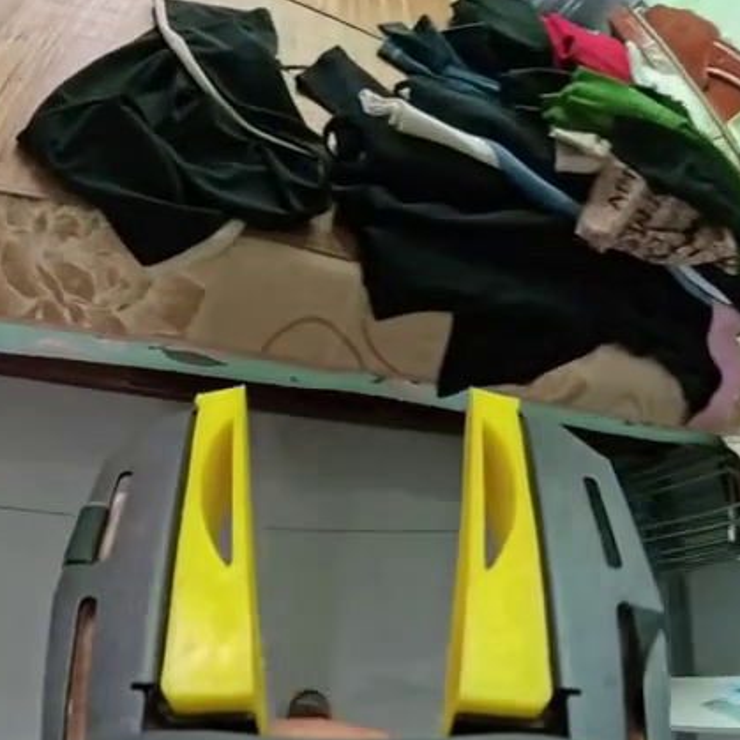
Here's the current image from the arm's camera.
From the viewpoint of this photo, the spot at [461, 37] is 141.4 cm away.
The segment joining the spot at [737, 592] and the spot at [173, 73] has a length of 255.0 cm.
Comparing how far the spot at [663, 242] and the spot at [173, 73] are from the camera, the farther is the spot at [663, 242].
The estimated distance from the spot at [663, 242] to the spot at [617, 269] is 12.3 cm.
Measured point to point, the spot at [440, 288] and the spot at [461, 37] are 112.5 cm apart.
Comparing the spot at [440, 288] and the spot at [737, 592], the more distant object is the spot at [737, 592].
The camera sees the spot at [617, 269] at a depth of 104.8 cm.
